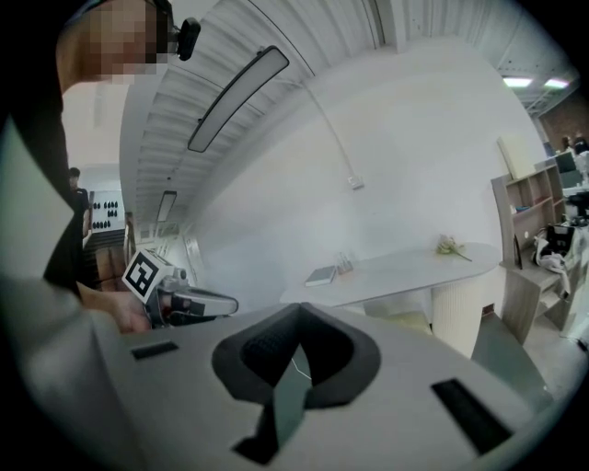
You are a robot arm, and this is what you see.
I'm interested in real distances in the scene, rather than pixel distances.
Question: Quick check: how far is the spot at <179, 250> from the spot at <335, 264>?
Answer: 183.0 inches.

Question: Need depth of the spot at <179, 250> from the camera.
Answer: 138.9 inches.

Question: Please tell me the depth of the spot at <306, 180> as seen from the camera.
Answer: 47.2 inches.

